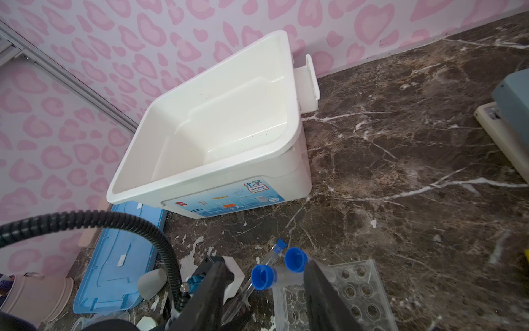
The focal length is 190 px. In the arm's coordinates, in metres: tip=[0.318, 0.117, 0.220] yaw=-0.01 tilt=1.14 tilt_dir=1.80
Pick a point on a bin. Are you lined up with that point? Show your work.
Bin: pixel (182, 176)
Spot straight below the gripper: (332, 292)
Error right in the picture ≈ -0.127 m
Error up in the picture ≈ 0.110 m
Picture right, in the arm's axes = (cos(yaw), sin(yaw)) = (cos(-0.01), sin(-0.01)) = (1.000, -0.010)
Picture up, in the arm's axes = (-sin(yaw), cos(yaw)) = (0.010, 1.000)
Move = error right × picture right + error up × picture up = -0.127 × (1.000, -0.010) + 0.110 × (0.010, 1.000) = (-0.126, 0.111) m
New position = tip + move = (0.318, 0.117) + (-0.126, 0.111) = (0.192, 0.228) m
Length of the move = √((-0.126)² + 0.111²) = 0.168 m
Lined up (within 0.02 m)? 0.168 ≥ 0.02, so no
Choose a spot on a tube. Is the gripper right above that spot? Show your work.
Tube: pixel (239, 300)
Spot straight below the gripper: (332, 292)
Error right in the picture ≈ -0.145 m
Error up in the picture ≈ -0.006 m
Picture right, in the arm's axes = (cos(yaw), sin(yaw)) = (cos(-0.01), sin(-0.01)) = (1.000, -0.010)
Picture up, in the arm's axes = (-sin(yaw), cos(yaw)) = (0.010, 1.000)
Move = error right × picture right + error up × picture up = -0.145 × (1.000, -0.010) + (-0.006) × (0.010, 1.000) = (-0.145, -0.005) m
New position = tip + move = (0.318, 0.117) + (-0.145, -0.005) = (0.173, 0.112) m
Length of the move = √((-0.145)² + (-0.005)²) = 0.145 m
Lined up (within 0.02 m)? 0.145 ≥ 0.02, so no
